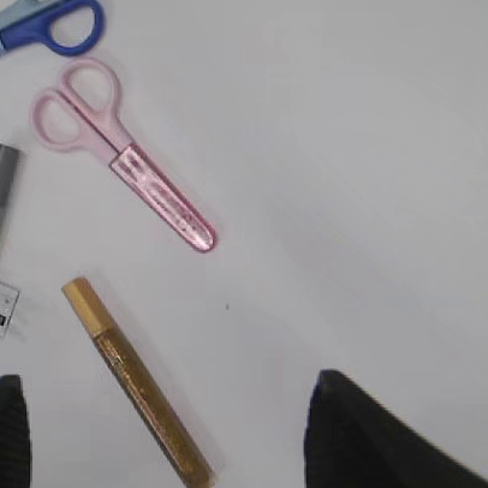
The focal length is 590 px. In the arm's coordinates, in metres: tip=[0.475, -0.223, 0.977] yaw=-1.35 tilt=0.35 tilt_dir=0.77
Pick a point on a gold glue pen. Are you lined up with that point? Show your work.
Gold glue pen: at (136, 385)
Where the gripper would land: (224, 266)
Error right in the picture ≈ -0.045 m
Error up in the picture ≈ -0.062 m
Picture right, in the arm's axes = (cos(yaw), sin(yaw)) = (cos(-1.35), sin(-1.35)) = (0.219, -0.976)
Picture up, in the arm's axes = (-sin(yaw), cos(yaw)) = (0.976, 0.219)
Move = error right * picture right + error up * picture up = -0.045 * (0.219, -0.976) + (-0.062) * (0.976, 0.219) = (-0.070, 0.030) m
Goal = tip + move = (0.475, -0.223) + (-0.070, 0.030) = (0.405, -0.193) m
Distance to move = sqrt((-0.070)^2 + 0.030^2) = 0.076 m
Lined up (within 0.02 m)? 0.076 >= 0.02, so no
